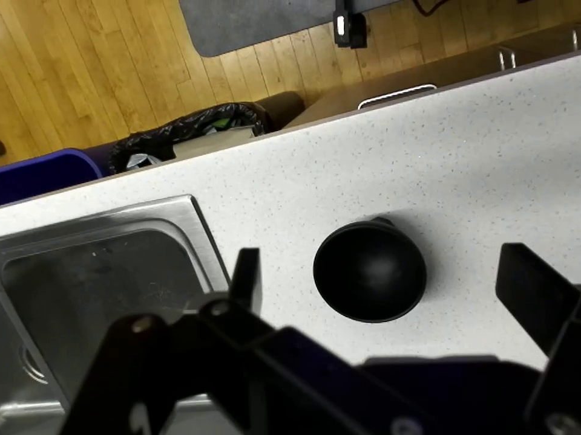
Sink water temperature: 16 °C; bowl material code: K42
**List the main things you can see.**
Black bowl, countertop, metal sink, blue bin, trash bag, wooden floor, grey mat, robot gripper

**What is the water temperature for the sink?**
16 °C

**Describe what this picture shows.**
A black gripper is held over a speckled white kitchen counter with a black bowl on it, next to a metal sink, with a blue bin, a black trash bag and a wooden floor beyond the counter's edge.

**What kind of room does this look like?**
A kitchen

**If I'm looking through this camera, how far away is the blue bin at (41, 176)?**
Depth: 45.0 inches.

